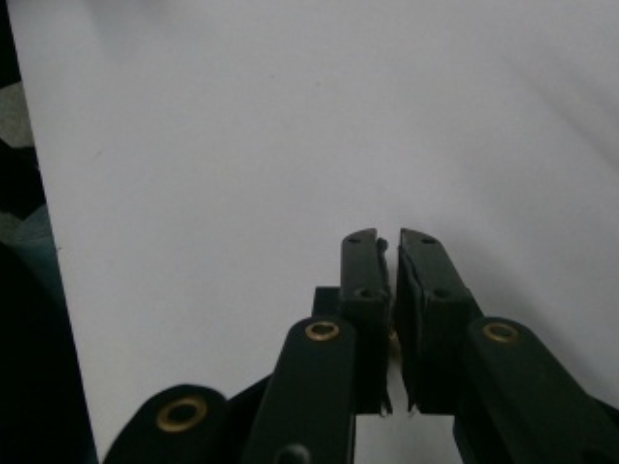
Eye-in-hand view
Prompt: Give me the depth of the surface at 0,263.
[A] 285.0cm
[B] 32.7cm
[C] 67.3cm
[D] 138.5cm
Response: [B]

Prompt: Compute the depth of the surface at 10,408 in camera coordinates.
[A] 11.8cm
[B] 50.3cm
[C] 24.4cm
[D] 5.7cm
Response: [C]

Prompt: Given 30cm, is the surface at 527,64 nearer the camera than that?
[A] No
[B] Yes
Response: [B]

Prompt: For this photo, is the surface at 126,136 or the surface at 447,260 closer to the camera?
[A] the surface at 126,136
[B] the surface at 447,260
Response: [B]

